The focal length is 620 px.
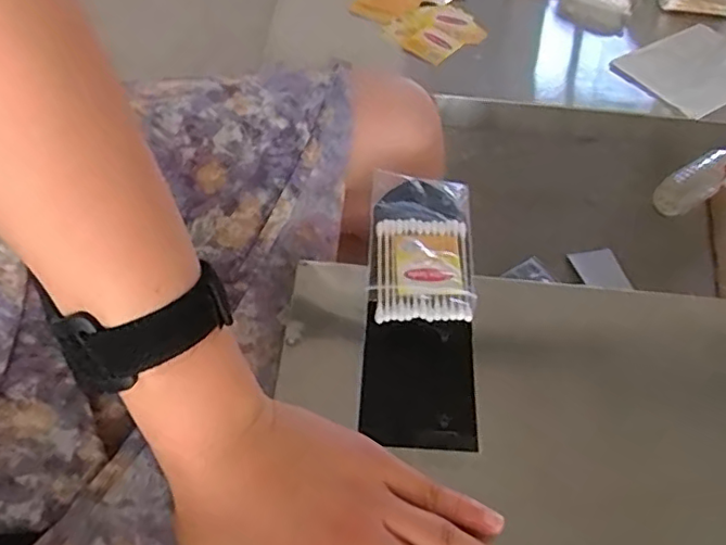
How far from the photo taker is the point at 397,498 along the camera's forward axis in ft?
0.92

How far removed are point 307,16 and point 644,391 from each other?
54.25 inches

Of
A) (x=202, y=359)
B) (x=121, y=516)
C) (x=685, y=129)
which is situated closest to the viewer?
(x=202, y=359)

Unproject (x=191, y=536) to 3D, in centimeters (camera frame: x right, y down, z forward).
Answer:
(-7.2, 11.1, 26.4)

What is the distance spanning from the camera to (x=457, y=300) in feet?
1.18

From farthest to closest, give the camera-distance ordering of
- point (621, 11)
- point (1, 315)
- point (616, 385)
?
point (616, 385) → point (621, 11) → point (1, 315)

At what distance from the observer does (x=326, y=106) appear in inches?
16.41

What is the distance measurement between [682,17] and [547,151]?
0.57 m

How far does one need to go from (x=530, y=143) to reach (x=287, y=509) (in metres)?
1.05

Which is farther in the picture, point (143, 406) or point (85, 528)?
point (85, 528)

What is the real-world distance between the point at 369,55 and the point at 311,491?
0.41 m

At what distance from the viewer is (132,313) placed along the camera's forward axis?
232 millimetres

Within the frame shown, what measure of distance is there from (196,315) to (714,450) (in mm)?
1647

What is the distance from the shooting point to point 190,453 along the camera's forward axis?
10.36 inches

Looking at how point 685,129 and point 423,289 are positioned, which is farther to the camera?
point 685,129

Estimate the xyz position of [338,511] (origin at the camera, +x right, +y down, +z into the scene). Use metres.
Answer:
(-0.010, 0.099, 0.258)

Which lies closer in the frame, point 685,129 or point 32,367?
point 32,367

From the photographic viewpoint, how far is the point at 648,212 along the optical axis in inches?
45.13

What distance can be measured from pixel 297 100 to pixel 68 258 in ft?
0.75

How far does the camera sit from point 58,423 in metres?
0.35

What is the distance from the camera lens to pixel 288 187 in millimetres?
411

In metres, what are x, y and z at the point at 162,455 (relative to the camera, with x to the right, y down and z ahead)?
(-0.086, 0.078, 0.269)

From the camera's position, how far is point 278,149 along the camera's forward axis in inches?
15.96
